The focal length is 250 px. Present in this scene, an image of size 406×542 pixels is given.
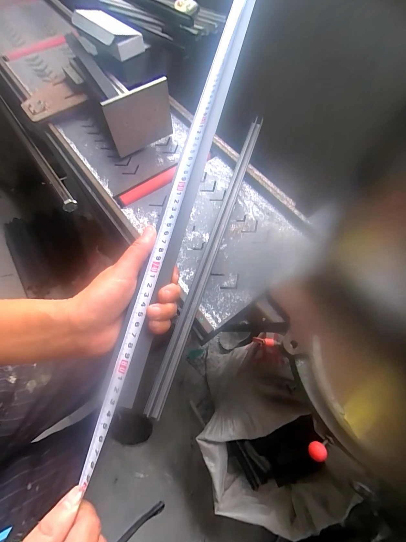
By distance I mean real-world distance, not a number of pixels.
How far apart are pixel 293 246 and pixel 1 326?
0.578 m

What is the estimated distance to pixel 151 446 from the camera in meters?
1.013

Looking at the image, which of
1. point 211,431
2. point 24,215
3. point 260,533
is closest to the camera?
point 211,431

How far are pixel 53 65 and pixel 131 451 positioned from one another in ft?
5.068

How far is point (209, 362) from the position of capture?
1.121m

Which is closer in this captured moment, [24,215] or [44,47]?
[44,47]

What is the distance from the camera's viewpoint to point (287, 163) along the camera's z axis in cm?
112.1

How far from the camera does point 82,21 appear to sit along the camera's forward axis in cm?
81.1

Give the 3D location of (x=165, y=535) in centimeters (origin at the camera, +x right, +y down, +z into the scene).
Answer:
(-13.5, 95.1, 89.1)

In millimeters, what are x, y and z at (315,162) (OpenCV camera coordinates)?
(463, -450, 1025)

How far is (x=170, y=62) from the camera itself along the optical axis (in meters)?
0.864

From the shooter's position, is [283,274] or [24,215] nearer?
[283,274]

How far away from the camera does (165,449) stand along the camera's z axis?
1.008 meters

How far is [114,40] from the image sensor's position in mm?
741

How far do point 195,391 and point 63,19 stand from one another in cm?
177.1

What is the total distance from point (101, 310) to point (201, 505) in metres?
1.077

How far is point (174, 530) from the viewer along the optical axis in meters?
0.897

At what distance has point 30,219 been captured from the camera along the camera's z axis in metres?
1.452

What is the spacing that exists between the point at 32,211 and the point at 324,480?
180.1cm

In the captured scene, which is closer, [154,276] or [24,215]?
[154,276]

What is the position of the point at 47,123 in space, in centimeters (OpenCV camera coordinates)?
(-50.1, -47.3, 79.6)

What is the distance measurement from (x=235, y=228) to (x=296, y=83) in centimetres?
66.4

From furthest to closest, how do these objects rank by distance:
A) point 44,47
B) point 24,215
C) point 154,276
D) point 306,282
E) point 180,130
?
point 24,215, point 44,47, point 180,130, point 306,282, point 154,276
